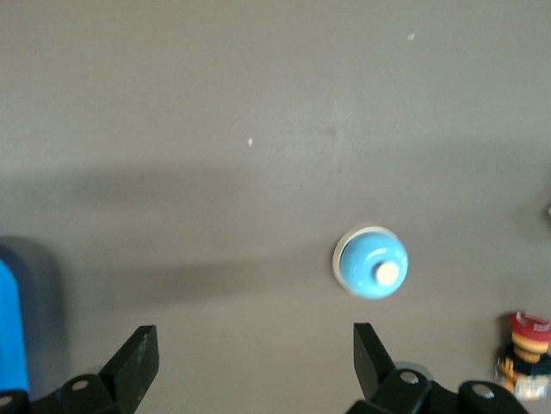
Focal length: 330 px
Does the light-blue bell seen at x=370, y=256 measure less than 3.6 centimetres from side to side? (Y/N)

N

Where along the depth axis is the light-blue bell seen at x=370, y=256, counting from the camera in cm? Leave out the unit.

27.4

